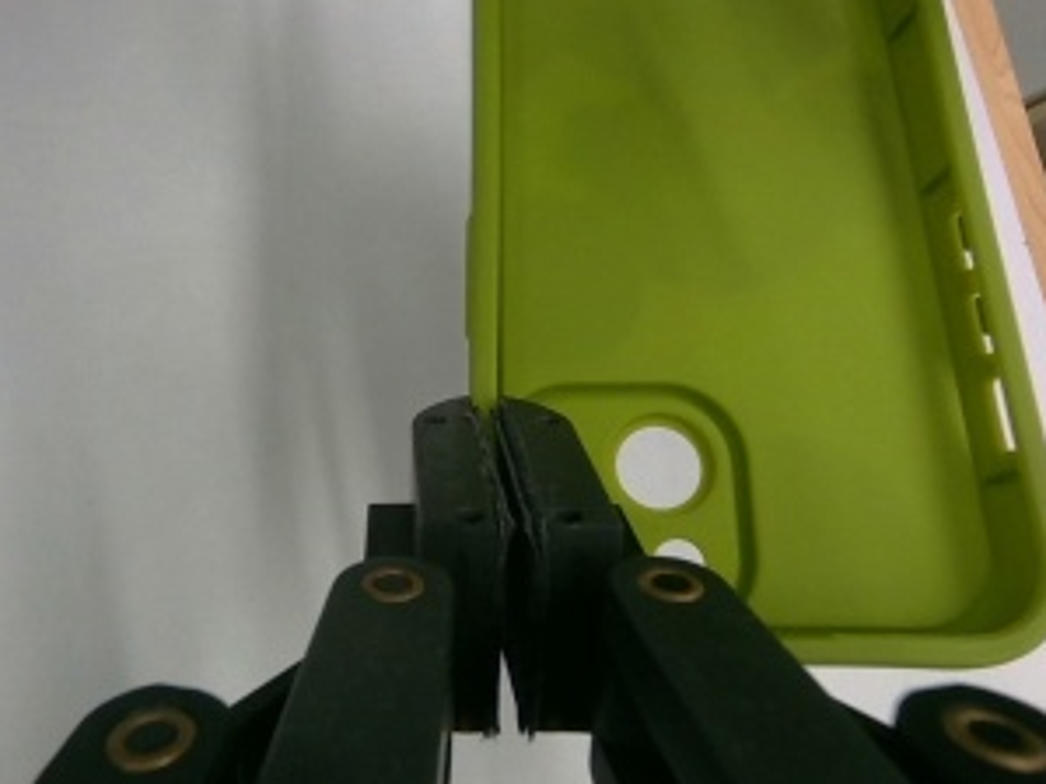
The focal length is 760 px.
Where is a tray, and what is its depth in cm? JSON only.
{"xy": [736, 281], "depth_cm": 10.2}
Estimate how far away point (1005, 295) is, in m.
0.091
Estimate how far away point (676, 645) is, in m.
0.060
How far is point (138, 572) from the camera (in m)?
0.149
